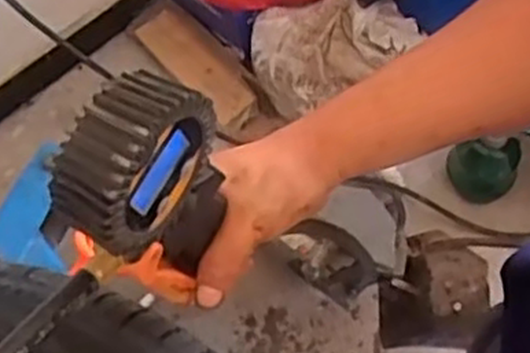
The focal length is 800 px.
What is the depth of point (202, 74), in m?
1.644
